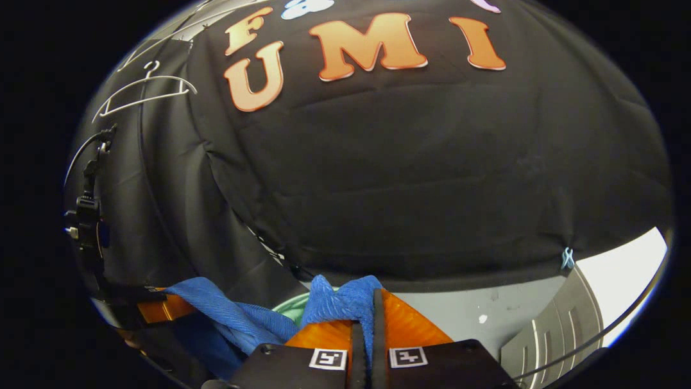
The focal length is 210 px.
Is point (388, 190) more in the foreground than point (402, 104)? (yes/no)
no
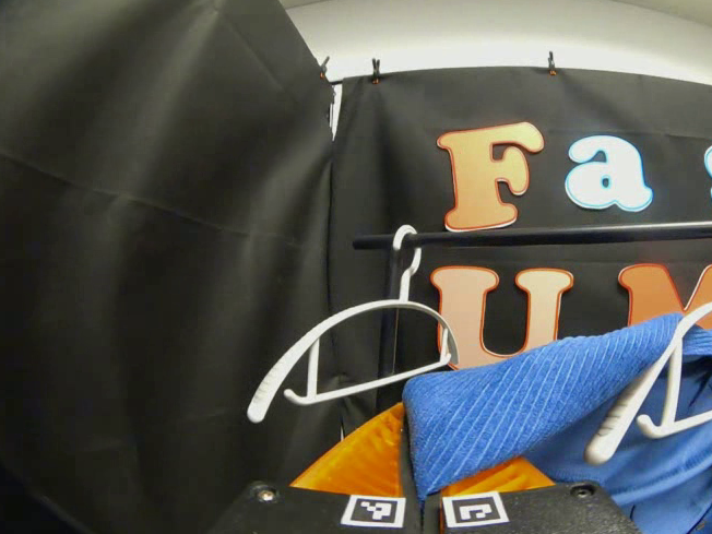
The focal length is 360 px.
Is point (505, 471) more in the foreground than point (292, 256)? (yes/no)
yes
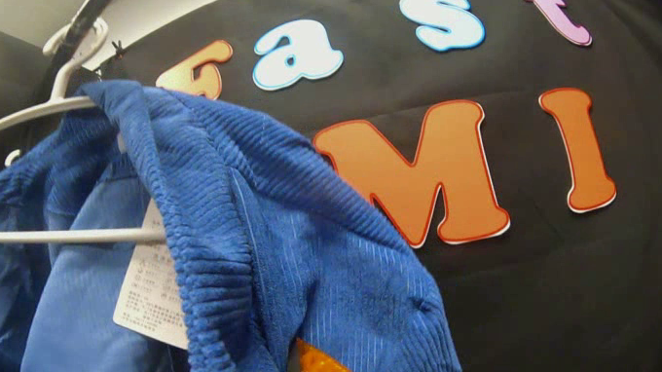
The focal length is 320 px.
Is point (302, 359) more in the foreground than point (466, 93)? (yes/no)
yes
